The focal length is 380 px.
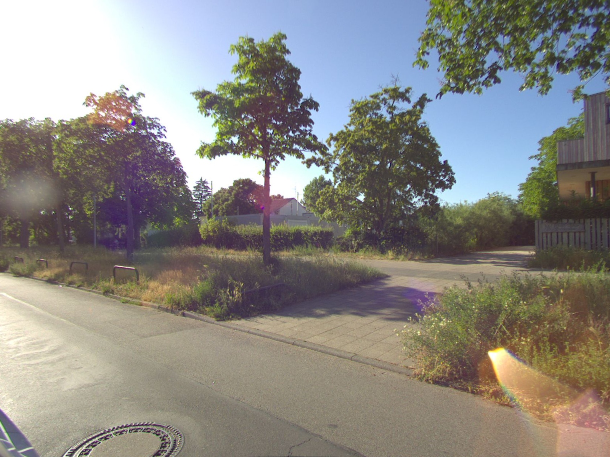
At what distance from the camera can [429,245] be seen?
1659 cm

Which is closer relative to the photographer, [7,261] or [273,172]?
[273,172]

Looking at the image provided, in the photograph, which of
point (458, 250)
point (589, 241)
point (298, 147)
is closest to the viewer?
point (298, 147)

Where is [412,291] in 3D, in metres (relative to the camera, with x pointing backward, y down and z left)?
(-8.95, 1.43, -2.51)

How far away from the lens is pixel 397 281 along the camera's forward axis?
1040 centimetres

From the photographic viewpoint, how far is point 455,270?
12481 millimetres

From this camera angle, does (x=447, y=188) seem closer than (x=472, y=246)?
Yes

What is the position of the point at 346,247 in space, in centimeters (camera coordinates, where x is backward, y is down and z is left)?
(-1961, 93, -215)

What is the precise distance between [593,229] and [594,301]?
31.6ft

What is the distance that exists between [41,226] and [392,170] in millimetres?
51276

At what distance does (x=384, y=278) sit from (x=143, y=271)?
749 centimetres

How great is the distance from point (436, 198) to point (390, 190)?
2.38 meters

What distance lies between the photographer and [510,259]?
15502mm

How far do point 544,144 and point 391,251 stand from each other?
3873 cm

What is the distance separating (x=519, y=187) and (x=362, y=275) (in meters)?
47.6

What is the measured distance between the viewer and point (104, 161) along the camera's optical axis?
13.8 m

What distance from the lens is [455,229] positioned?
57.2ft

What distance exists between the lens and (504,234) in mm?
22806

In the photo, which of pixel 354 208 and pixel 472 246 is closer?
pixel 354 208

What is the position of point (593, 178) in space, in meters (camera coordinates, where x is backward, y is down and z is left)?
(-15.67, -1.98, -11.69)

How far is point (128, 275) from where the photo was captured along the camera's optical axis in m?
11.7

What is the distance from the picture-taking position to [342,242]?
65.6 ft

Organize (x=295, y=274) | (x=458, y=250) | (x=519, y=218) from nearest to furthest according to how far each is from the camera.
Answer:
(x=295, y=274) → (x=458, y=250) → (x=519, y=218)
